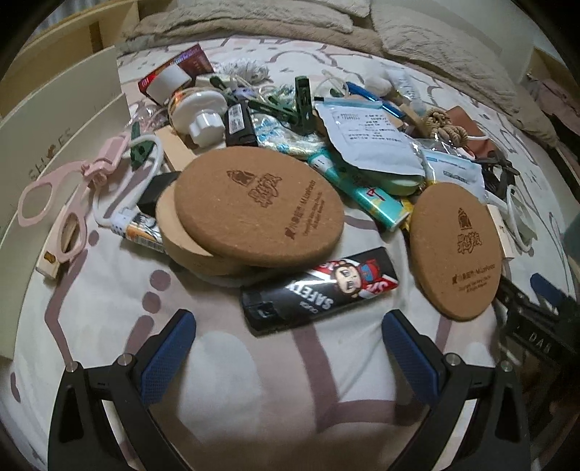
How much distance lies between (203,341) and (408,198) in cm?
15.9

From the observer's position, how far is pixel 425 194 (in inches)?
4.88

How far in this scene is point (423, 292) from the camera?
0.113 metres

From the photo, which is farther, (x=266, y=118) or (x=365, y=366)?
(x=266, y=118)

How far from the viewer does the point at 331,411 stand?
0.080 m

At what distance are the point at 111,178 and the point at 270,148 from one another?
146 mm

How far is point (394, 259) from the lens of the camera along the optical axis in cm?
12.0

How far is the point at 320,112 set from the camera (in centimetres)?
16.0

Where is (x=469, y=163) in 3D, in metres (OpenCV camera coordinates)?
(0.159, -0.075, 0.136)

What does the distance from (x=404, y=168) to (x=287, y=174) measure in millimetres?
80

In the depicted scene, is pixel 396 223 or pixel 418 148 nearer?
pixel 396 223

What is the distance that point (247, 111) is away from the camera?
0.172m

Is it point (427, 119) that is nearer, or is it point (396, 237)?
point (396, 237)

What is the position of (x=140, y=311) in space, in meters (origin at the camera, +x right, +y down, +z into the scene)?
(-0.082, 0.034, 0.100)

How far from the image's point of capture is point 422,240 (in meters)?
0.116

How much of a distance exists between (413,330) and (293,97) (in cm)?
22.2

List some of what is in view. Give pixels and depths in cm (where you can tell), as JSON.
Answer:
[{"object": "teal tube", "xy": [366, 200], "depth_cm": 13.2}, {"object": "cream shoe box", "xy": [54, 145]}, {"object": "single cork coaster", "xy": [456, 249], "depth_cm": 11.4}]

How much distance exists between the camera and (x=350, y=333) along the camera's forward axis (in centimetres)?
10.1
